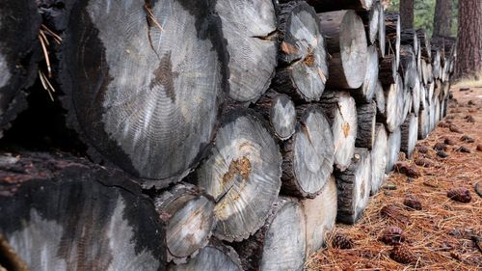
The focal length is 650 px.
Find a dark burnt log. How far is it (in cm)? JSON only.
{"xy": [241, 175], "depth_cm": 180.9}
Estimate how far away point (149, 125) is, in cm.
141.7
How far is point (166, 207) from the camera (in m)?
1.477
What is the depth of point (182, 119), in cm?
149.7
